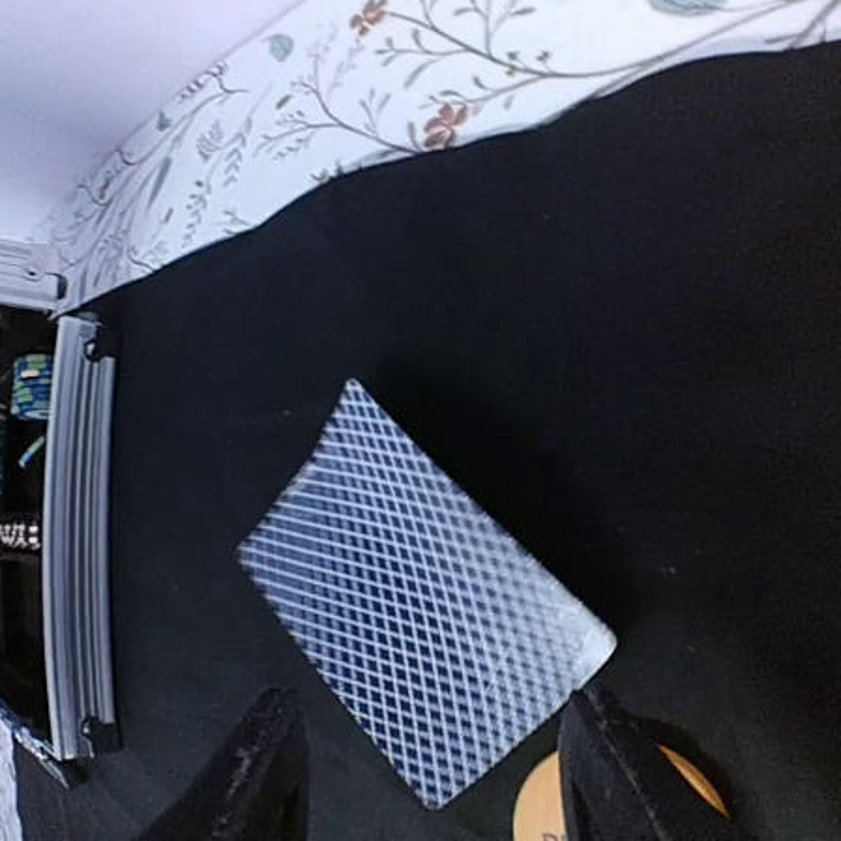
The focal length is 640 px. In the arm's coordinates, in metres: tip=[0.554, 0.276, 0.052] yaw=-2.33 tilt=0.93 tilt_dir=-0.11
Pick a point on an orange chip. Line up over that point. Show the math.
Orange chip: at (540, 808)
Spot straight below the gripper: (521, 684)
Error right in the picture ≈ -0.002 m
Error up in the picture ≈ -0.030 m
Picture right, in the arm's axes = (cos(yaw), sin(yaw)) = (cos(-2.33), sin(-2.33)) = (-0.688, -0.725)
Picture up, in the arm's axes = (-sin(yaw), cos(yaw)) = (0.725, -0.688)
Move = error right × picture right + error up × picture up = -0.002 × (-0.688, -0.725) + (-0.030) × (0.725, -0.688) = (-0.020, 0.022) m
Goal = tip + move = (0.554, 0.276) + (-0.020, 0.022) = (0.534, 0.298) m
Length of the move = √((-0.020)² + 0.022²) = 0.030 m
Lined up before the move (within 0.02 m)? 0.030 ≥ 0.02, so no
